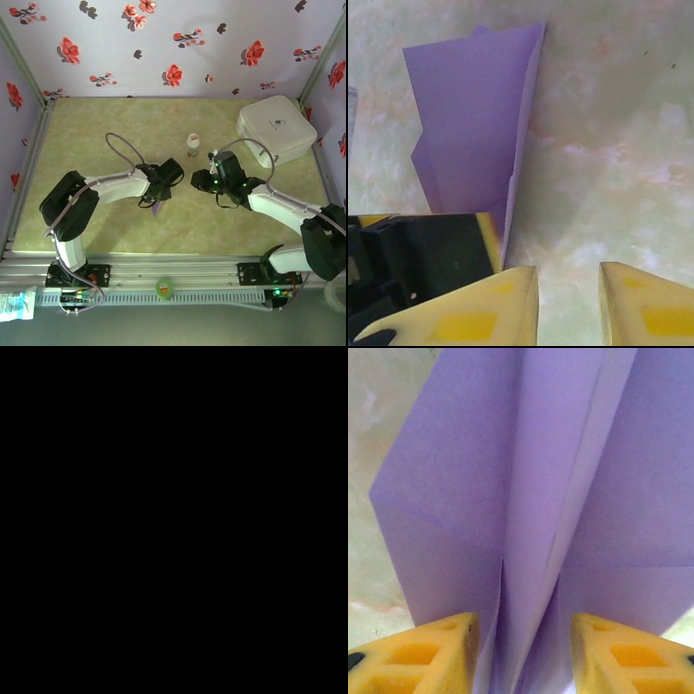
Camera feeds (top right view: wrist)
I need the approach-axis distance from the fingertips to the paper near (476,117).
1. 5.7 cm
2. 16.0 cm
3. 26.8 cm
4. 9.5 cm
2. 16.0 cm
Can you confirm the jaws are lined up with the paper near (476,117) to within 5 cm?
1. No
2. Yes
1. No
